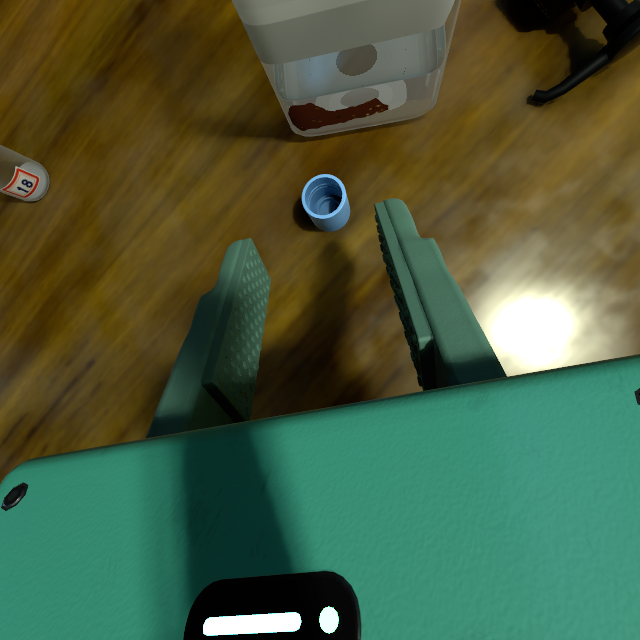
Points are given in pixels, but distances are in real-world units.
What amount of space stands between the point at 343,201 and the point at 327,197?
0.024m

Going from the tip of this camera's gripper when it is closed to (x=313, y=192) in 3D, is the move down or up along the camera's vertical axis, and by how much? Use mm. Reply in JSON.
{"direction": "up", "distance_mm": 32}

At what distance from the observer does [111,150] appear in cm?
21.9

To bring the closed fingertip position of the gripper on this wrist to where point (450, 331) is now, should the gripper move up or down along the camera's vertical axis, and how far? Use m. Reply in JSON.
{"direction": "down", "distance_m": 0.040}

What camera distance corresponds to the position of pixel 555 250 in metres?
0.170

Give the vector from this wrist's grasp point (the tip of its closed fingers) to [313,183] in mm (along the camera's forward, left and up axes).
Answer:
(30, 2, 33)

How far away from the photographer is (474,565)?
0.033 m

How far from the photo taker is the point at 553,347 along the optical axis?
170 mm

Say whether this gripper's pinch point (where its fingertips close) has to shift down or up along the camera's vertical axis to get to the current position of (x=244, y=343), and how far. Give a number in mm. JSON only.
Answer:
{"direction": "down", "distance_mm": 44}

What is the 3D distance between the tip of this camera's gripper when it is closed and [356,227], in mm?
55

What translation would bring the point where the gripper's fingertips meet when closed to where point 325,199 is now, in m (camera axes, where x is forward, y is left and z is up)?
(0.046, -0.004, 0.031)

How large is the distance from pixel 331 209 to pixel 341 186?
0.024 meters

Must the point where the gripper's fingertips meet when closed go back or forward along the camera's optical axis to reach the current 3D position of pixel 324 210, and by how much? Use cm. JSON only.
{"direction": "forward", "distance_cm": 4.9}

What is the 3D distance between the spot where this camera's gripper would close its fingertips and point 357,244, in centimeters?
5.3

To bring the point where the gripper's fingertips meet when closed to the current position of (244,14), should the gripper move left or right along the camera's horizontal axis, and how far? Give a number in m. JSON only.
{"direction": "left", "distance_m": 0.025}

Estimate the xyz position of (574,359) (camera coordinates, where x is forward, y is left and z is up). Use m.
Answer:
(0.168, -0.129, -0.020)

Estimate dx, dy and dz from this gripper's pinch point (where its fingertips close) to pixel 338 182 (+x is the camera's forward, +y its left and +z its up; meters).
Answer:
(0.025, -0.010, 0.032)

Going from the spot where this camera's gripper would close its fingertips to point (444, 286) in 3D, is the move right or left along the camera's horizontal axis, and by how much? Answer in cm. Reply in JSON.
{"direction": "right", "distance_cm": 3.1}

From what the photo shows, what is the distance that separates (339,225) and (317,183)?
2.5 centimetres

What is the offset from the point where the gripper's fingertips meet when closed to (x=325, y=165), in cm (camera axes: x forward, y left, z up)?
(5.2, -0.4, 5.3)
